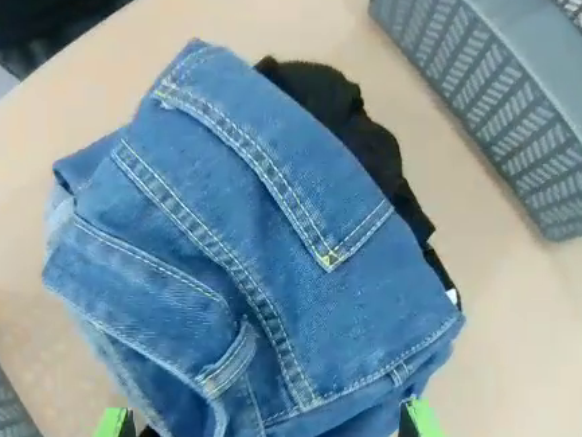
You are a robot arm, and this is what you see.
- distance camera the black garment seen at <344, 110>
- Roughly 0.332 metres.
- What's the z-distance of the surface at <7, 361> from the camera?
- Roughly 0.347 metres.
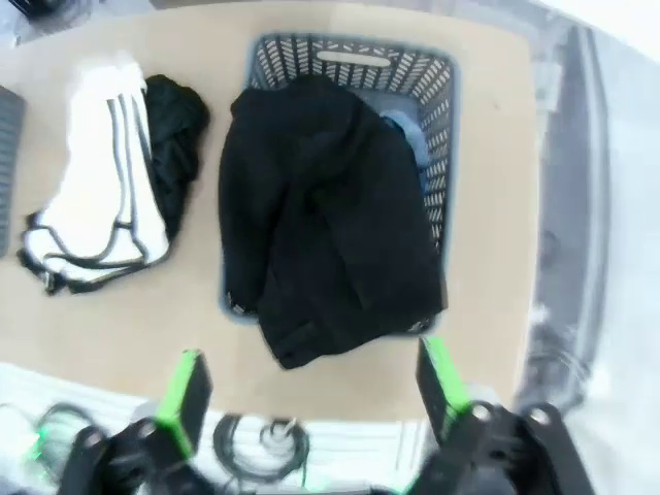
- distance camera the black garment seen at <331, 227>
- Roughly 0.297 metres.
- What's the z-distance of the surface at <497, 393> from the camera?
- Roughly 0.507 metres.
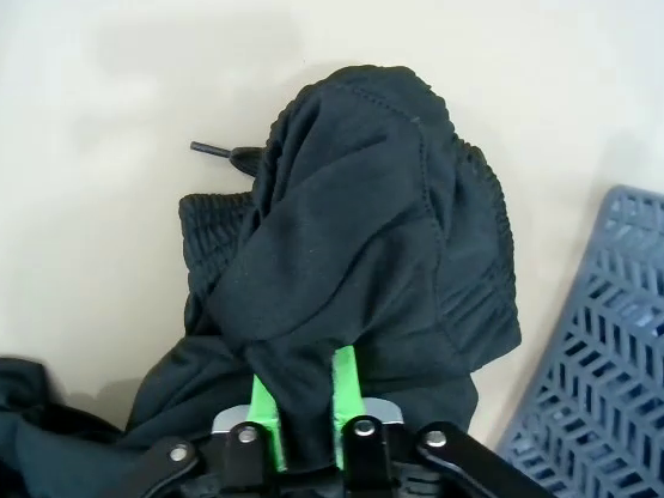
- distance camera the black garments seen at <353, 283>
- Roughly 0.119 metres.
- What's the z-distance of the surface at <627, 419> from the camera?
- Roughly 0.161 metres.
